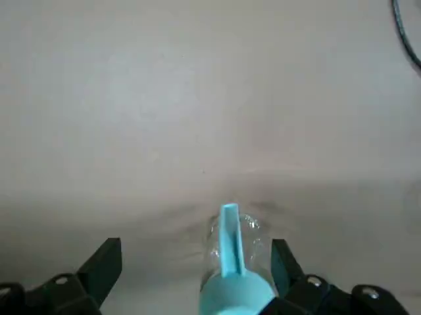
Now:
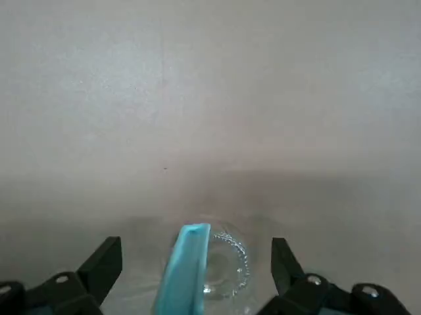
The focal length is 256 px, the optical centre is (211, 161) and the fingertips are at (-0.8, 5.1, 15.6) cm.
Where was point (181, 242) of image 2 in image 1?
[219, 215]
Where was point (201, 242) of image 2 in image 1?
[235, 216]
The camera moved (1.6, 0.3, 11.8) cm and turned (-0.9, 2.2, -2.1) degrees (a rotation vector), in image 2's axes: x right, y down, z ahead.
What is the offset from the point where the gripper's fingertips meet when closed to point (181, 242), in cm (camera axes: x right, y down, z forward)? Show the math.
Match in image 1: (219, 215)
Lens distortion: small
With the camera's turn undone = (219, 215) rotated by (0.9, -2.2, 2.1) degrees = (207, 211)
Shift in y = 211 - 242 = -31 px
Pixels from centre = 211 - 161 = 50 px
Depth = (focal length * move down - pixels from centre * move ahead) / shift = (256 * 0.3 - 50 * 11.8) / (-31) = (76.8 - 590) / (-31) = -513.2 / (-31) = 16.6 cm
Right of the camera = (x - centre x) * depth / focal length = (181 - 211) * 16.6 / 256 = -1.9 cm
Down from the camera = (y - centre y) * depth / focal length = (242 - 161) * 16.6 / 256 = 5.3 cm
From the fingertips = (right, down, depth) - fingertips = (-1.9, 5.3, 16.6) - (-0.8, 5.1, 15.6) = (-1.1, 0.2, 1.0) cm
Between the fingers? maybe
